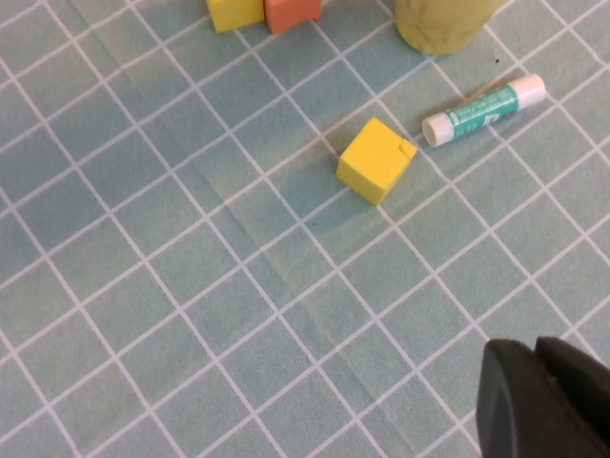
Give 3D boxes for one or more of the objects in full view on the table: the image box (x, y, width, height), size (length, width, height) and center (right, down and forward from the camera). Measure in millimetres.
- yellow cube: [336, 117, 81, 88]; [38, 36, 36]; [44, -39, 369] mm

